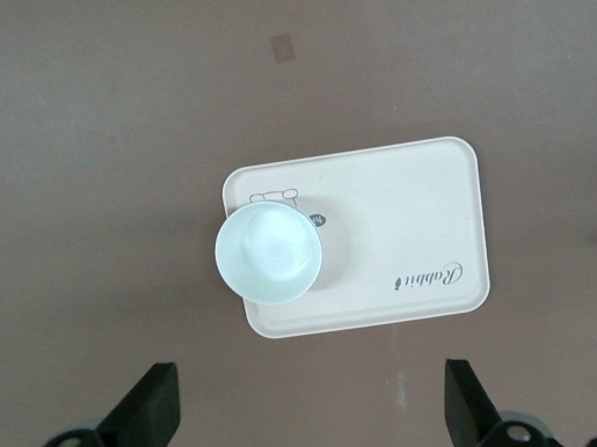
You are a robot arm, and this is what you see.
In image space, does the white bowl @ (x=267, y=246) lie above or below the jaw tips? The white bowl @ (x=267, y=246) appears above the jaw tips in the image.
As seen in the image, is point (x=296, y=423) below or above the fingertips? In the image, point (x=296, y=423) is below the fingertips.
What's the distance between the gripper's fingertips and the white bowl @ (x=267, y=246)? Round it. It measures 38 centimeters.
